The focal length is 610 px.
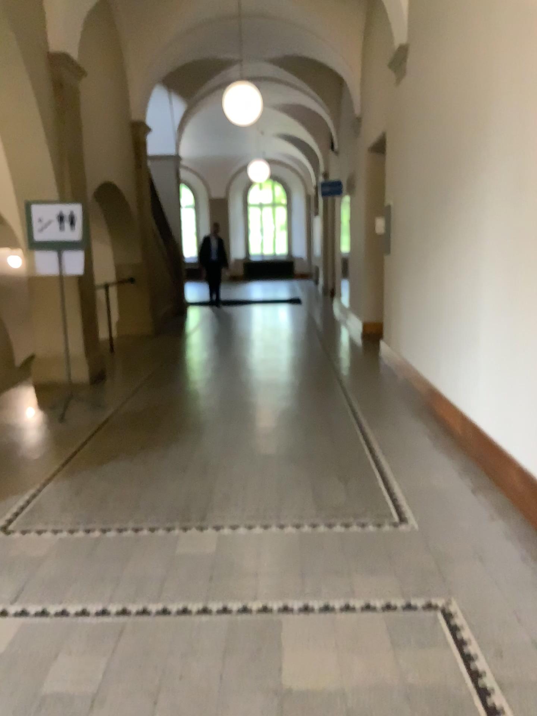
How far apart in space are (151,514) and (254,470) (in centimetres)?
88

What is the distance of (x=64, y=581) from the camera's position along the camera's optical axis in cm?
270

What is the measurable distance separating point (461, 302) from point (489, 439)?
101 centimetres

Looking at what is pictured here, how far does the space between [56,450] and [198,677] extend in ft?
9.04

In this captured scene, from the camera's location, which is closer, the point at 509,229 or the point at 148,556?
the point at 148,556

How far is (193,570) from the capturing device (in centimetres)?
277

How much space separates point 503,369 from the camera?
11.6 feet

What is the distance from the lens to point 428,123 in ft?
16.3

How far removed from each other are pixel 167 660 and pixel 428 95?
4.55m

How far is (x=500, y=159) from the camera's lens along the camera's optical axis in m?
3.44

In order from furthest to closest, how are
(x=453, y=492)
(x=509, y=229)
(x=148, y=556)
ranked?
1. (x=453, y=492)
2. (x=509, y=229)
3. (x=148, y=556)

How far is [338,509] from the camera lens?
342 centimetres

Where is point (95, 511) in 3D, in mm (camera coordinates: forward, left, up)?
(3424, 970, -911)

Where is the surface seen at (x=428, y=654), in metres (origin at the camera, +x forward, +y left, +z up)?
(2.18, -0.58, -1.09)

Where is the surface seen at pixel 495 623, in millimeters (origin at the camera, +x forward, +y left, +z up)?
(2363, -885, -1064)

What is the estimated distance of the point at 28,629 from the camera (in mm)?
2354

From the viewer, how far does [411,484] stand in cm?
378

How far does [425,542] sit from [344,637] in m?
0.91

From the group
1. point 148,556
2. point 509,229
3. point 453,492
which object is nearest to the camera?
point 148,556

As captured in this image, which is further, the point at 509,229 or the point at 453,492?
the point at 453,492

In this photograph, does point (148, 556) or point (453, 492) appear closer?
point (148, 556)

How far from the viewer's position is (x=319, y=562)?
9.30 feet

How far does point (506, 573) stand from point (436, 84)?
366 centimetres
